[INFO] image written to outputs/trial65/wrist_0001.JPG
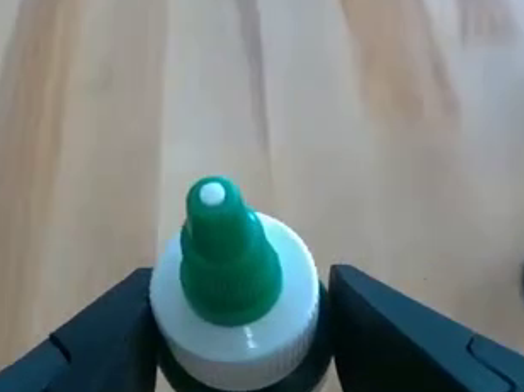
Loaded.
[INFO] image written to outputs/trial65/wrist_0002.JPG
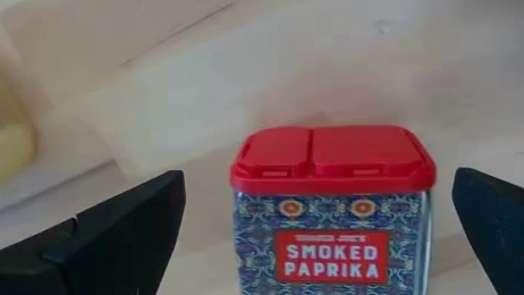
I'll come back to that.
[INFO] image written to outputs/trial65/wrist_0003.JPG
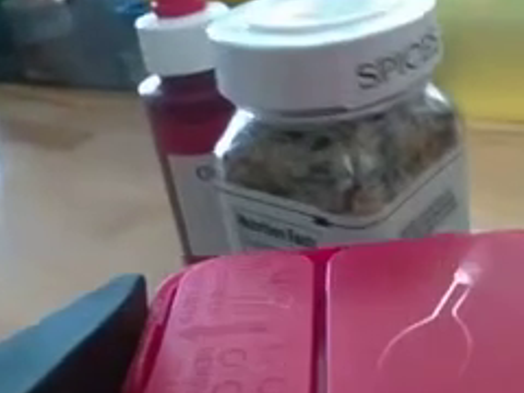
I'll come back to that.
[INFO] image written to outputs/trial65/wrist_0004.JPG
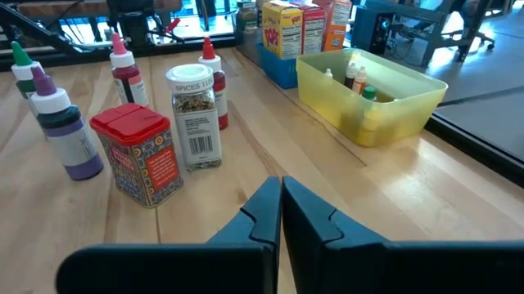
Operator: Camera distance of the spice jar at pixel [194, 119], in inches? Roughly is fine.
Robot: The camera is 10 inches from the spice jar at pixel [194, 119].
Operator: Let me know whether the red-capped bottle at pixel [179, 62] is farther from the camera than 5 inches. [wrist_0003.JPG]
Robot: yes
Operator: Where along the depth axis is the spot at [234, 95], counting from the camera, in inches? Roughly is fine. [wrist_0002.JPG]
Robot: It's roughly 6 inches from the lens.
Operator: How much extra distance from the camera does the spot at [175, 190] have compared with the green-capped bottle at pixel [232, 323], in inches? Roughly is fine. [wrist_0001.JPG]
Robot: About 5 inches.
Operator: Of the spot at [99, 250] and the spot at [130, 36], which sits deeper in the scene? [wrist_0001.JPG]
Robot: The spot at [130, 36] is the more distant one.
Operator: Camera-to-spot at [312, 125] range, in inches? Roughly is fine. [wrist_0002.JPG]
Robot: The camera is 6 inches from the spot at [312, 125].
